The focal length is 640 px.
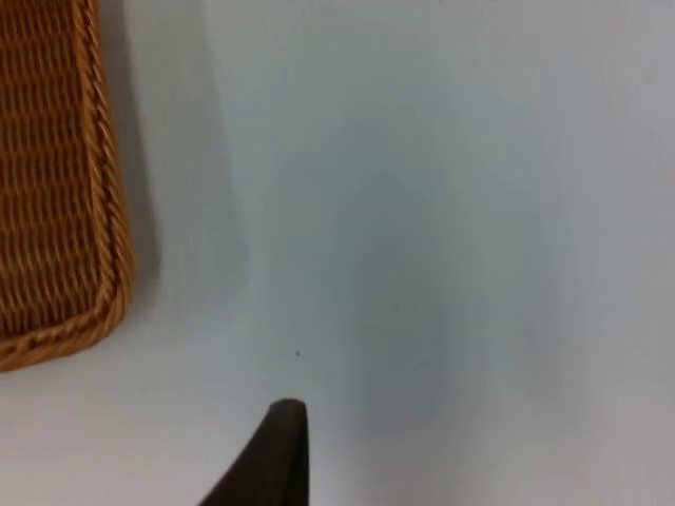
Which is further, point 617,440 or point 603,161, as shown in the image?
point 603,161

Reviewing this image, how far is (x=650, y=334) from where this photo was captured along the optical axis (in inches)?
14.21

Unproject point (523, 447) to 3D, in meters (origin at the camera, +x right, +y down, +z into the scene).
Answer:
(0.101, 0.095, 0.348)

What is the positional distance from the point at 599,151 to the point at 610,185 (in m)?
0.023

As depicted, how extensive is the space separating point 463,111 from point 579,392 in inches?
7.17

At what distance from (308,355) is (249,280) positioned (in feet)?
0.188

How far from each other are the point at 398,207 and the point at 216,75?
0.148 m

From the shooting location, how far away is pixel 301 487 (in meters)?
0.090

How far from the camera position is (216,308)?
14.81 inches

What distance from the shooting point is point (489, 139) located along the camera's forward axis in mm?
398

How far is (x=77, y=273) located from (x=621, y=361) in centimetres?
30.9

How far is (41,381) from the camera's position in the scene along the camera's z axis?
36.9 centimetres

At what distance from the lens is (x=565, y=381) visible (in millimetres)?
356

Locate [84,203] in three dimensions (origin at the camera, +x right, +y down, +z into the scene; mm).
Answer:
(-149, -40, 383)

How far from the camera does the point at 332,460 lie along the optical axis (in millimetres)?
350

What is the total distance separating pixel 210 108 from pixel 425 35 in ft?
0.483

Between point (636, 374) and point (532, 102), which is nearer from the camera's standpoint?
point (636, 374)

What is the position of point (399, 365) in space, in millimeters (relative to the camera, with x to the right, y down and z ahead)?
(36, 53, 362)

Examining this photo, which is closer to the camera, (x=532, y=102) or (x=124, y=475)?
(x=124, y=475)

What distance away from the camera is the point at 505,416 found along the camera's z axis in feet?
1.156

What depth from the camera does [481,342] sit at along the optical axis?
14.32 inches
